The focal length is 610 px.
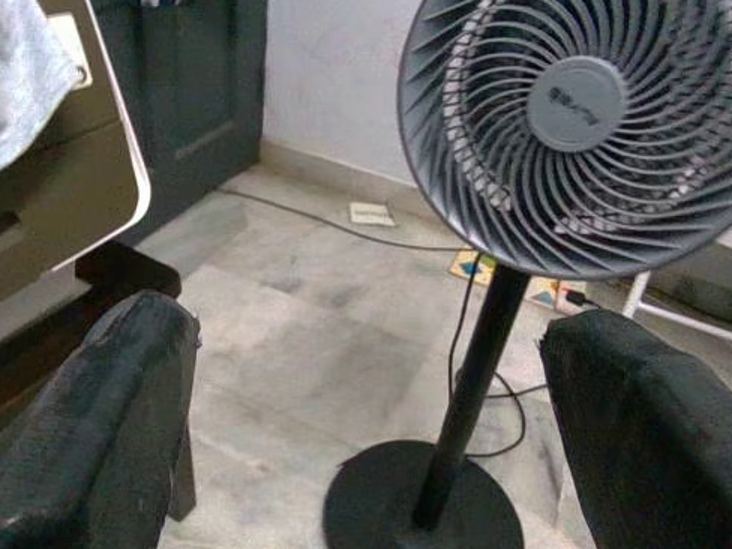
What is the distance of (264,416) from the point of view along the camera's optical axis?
100.2 cm

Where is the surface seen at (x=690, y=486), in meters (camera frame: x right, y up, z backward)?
(0.033, -0.022, -0.065)

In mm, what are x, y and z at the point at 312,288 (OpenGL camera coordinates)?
(-112, -31, -1275)

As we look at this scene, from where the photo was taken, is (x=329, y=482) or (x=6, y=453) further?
(x=329, y=482)

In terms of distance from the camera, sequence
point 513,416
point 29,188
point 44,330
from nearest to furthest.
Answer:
1. point 29,188
2. point 44,330
3. point 513,416

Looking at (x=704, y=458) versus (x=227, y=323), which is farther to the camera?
(x=227, y=323)

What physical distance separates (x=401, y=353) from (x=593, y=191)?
752mm

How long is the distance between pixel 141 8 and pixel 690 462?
1.238 meters

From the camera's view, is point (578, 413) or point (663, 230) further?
point (663, 230)

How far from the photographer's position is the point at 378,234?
4.804 feet

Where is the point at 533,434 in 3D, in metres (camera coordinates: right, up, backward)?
(0.280, -0.270, -1.045)

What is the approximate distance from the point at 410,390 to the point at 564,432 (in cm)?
101.0

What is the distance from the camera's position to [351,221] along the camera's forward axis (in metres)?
1.493

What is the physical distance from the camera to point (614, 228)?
1.484ft

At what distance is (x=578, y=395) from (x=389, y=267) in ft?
4.184

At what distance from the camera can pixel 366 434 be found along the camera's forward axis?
1.003m

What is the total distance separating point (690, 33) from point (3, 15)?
1.337 ft

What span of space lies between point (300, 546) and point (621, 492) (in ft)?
2.785

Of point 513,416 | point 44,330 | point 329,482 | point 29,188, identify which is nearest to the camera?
point 29,188

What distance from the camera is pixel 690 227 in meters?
0.420

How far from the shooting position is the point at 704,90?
1.294ft

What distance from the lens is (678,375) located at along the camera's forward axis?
7.4cm

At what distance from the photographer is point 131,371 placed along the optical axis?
70mm
